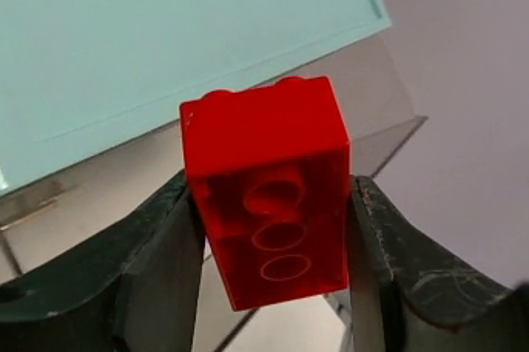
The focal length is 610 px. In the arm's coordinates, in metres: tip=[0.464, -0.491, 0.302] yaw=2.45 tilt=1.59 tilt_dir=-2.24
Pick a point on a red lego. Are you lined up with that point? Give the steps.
Red lego: pixel (267, 182)
Spot straight below the gripper: (143, 242)
Offset right in the picture: about -0.018 m, after correcting for the viewing angle (in raw pixels, the point is right of the landing spot)
Offset up in the picture: about -0.013 m, after correcting for the viewing angle (in raw pixels, the point is above the landing spot)
Picture right, in the arm's axes = (cos(yaw), sin(yaw)) = (cos(2.45), sin(2.45)) = (-0.770, 0.638)
Picture up, in the arm's axes = (-sin(yaw), cos(yaw)) = (-0.638, -0.770)
Move = offset right * picture right + offset up * picture up = -0.018 * (-0.770, 0.638) + (-0.013) * (-0.638, -0.770) = (0.022, -0.001) m
New position = tip + move = (0.464, -0.491) + (0.022, -0.001) = (0.486, -0.492) m
Length of the move = sqrt(0.022^2 + (-0.001)^2) = 0.022 m
Lined up (within 0.02 m)? 0.022 >= 0.02, so no
